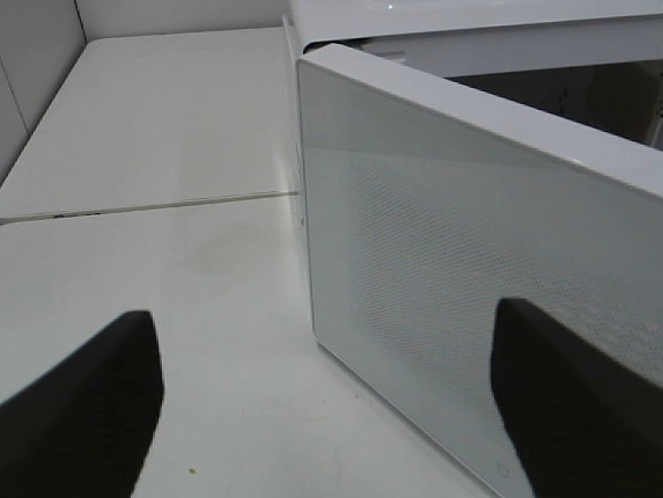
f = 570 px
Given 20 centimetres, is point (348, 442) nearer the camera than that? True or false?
false

